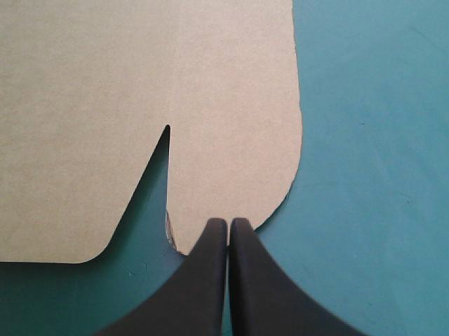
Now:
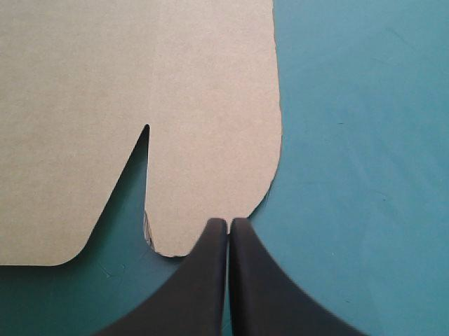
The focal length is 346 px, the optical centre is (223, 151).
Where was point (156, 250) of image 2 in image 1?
[177, 249]
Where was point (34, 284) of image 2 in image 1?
[59, 281]
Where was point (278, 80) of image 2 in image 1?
[299, 80]
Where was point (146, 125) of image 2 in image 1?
[167, 126]
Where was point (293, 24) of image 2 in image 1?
[313, 24]
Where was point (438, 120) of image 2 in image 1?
out of view
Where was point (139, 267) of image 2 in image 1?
[161, 266]
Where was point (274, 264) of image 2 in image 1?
on the gripper
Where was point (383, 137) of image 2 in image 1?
[406, 138]
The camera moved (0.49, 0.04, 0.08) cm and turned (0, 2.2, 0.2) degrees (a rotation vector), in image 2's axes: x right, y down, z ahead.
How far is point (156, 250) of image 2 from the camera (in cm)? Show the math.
Match in image 1: (177, 249)
Lens distortion: small
Corrected for the turn = (177, 249) rotated by (0, -2.2, -0.2) degrees = (164, 250)
Shift in x = 164 − 156 = 8 px, too small to triangulate
Estimated depth ≈ 22.1 cm
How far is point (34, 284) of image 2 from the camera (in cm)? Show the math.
Match in image 1: (59, 281)
Lens distortion: small
Corrected for the turn = (59, 281) rotated by (0, -2.2, -0.2) degrees = (43, 284)
Shift in x = 43 − 34 = 9 px, too small to triangulate
Estimated depth ≈ 21.5 cm
